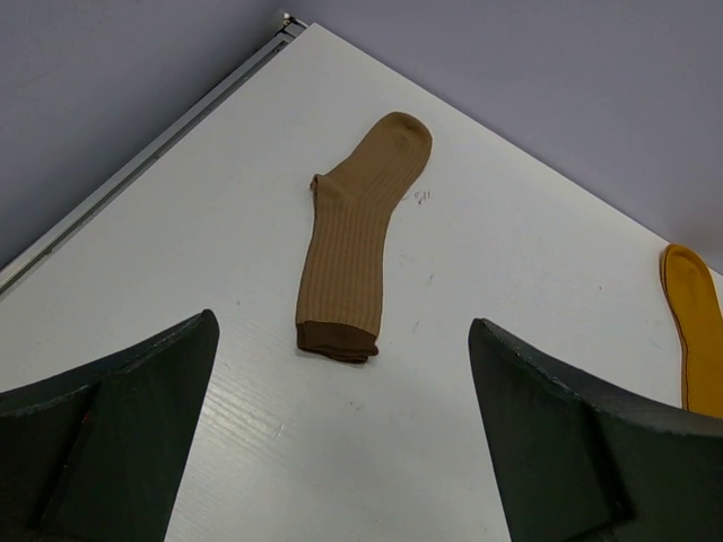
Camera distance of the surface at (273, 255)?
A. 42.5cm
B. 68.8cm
A
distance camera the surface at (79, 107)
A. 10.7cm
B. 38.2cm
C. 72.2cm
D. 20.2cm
B
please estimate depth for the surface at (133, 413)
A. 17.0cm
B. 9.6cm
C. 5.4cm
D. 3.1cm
B
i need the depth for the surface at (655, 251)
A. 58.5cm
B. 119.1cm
A
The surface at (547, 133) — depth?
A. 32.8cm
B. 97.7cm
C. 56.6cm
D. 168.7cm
C
